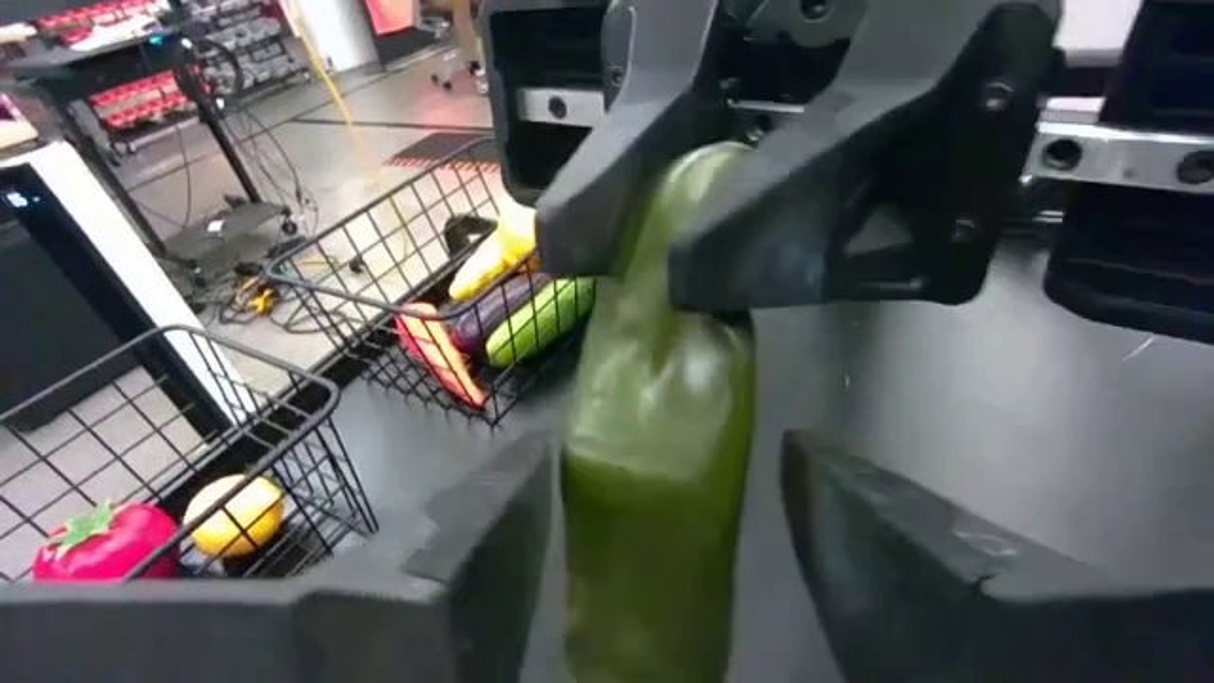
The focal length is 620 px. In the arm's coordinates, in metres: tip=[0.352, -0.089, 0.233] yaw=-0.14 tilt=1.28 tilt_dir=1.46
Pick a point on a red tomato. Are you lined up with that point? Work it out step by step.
Red tomato: at (107, 539)
Going straight down, the gripper lands at: (669, 454)
Error right in the picture: about -0.336 m
Error up in the picture: about 0.146 m (measured in the arm's xy plane; from this camera angle, the point appears below the landing spot)
Picture right, in the arm's axes = (cos(yaw), sin(yaw)) = (cos(-0.14), sin(-0.14)) = (0.990, -0.140)
Picture up, in the arm's axes = (-sin(yaw), cos(yaw)) = (0.140, 0.990)
Move = error right * picture right + error up * picture up = -0.336 * (0.990, -0.140) + 0.146 * (0.140, 0.990) = (-0.312, 0.192) m
Goal = tip + move = (0.352, -0.089) + (-0.312, 0.192) = (0.040, 0.103) m
Length of the move = sqrt((-0.312)^2 + 0.192^2) = 0.366 m
Lined up (within 0.02 m)? 0.366 >= 0.02, so no
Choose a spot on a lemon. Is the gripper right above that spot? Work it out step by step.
Lemon: at (238, 530)
Going straight down, the gripper lands at: (669, 454)
Error right in the picture: about -0.273 m
Error up in the picture: about 0.162 m (measured in the arm's xy plane; from this camera angle, the point appears below the landing spot)
Picture right, in the arm's axes = (cos(yaw), sin(yaw)) = (cos(-0.14), sin(-0.14)) = (0.990, -0.140)
Picture up, in the arm's axes = (-sin(yaw), cos(yaw)) = (0.140, 0.990)
Move = error right * picture right + error up * picture up = -0.273 * (0.990, -0.140) + 0.162 * (0.140, 0.990) = (-0.248, 0.199) m
Goal = tip + move = (0.352, -0.089) + (-0.248, 0.199) = (0.104, 0.110) m
Length of the move = sqrt((-0.248)^2 + 0.199^2) = 0.318 m
Lined up (within 0.02 m)? 0.318 >= 0.02, so no
